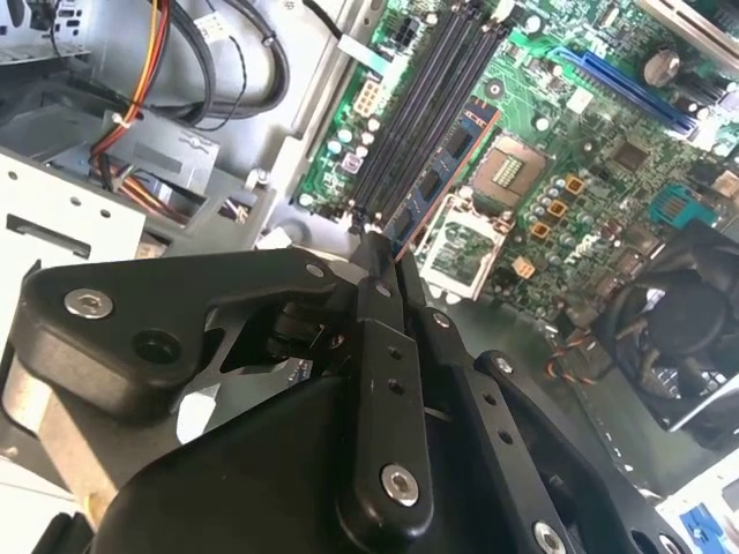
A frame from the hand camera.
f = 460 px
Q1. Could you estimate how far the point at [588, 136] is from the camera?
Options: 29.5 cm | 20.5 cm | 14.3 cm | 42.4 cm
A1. 29.5 cm

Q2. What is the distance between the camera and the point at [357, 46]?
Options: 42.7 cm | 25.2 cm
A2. 25.2 cm

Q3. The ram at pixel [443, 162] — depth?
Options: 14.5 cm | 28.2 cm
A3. 14.5 cm

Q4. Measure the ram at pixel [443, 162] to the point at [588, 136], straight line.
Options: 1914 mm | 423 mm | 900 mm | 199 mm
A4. 199 mm

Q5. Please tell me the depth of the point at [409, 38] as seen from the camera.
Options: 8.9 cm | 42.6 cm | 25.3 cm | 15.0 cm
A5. 25.3 cm

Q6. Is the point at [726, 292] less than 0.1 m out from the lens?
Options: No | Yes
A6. No

